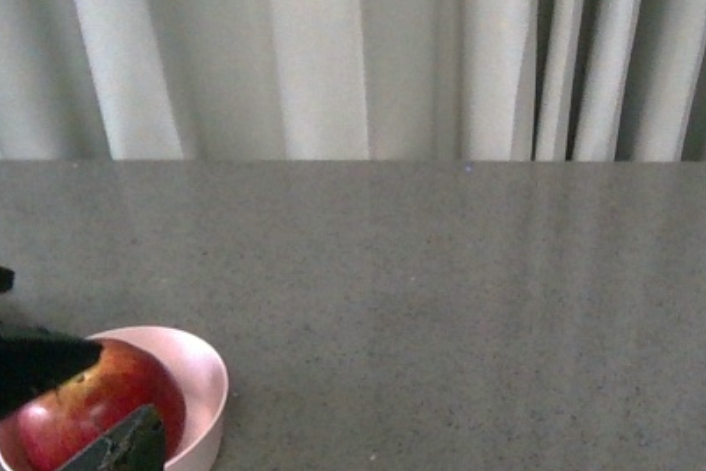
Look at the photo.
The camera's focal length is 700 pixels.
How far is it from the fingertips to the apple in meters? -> 0.280 m.
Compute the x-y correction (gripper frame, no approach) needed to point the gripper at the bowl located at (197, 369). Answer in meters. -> Left 0.124 m; down 0.185 m.
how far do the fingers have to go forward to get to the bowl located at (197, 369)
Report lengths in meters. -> 0.247 m.
